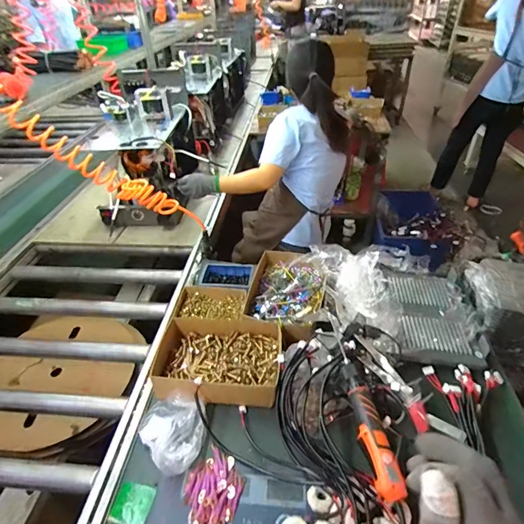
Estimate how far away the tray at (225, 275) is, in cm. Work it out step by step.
Edges: (200, 272), (251, 278)
Physical size ≈ 14.7 cm
Size in pixels = √((251 − 200)² + (278 − 272)²) = 51 px
Focal length ≈ 360 px
Distance from the camera = focal length × physical size / size in pixels = 360 × 14.7 / 51 = 103.8 cm
